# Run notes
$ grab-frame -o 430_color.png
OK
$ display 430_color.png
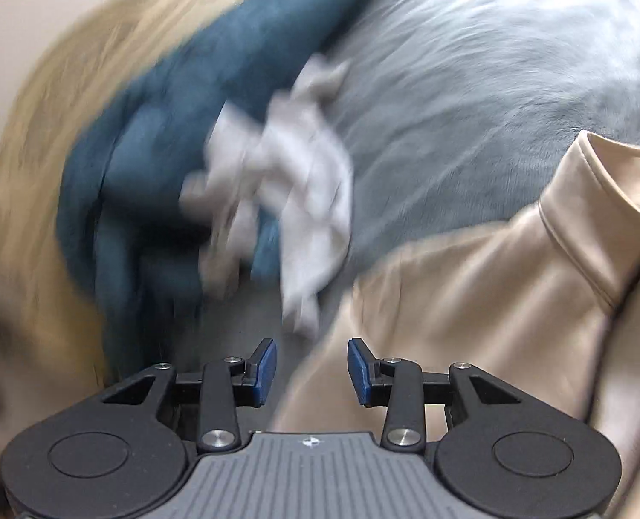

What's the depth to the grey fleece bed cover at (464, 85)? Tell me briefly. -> Looks like 11.8 inches.
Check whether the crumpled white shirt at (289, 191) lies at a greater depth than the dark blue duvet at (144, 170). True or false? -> False.
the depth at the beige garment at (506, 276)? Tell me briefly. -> Roughly 7.1 inches.
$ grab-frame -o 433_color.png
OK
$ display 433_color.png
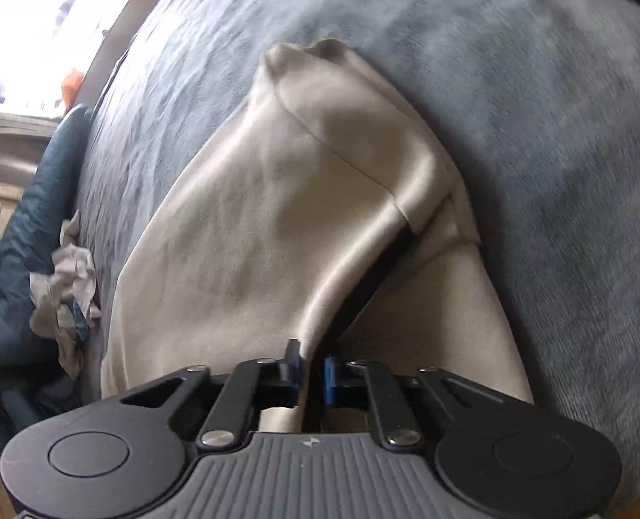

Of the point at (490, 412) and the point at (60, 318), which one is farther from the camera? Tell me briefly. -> The point at (60, 318) is the farther one.
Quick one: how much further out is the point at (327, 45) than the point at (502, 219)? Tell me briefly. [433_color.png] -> About 2.5 inches further away.
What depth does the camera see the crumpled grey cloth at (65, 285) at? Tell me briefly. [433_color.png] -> Somewhere near 24.4 inches.
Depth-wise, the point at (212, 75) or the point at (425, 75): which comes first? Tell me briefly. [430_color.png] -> The point at (425, 75) is closest.
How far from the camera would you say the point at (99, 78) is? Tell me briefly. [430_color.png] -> About 31.4 inches.
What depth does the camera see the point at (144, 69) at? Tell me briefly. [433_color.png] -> Maybe 22.6 inches.
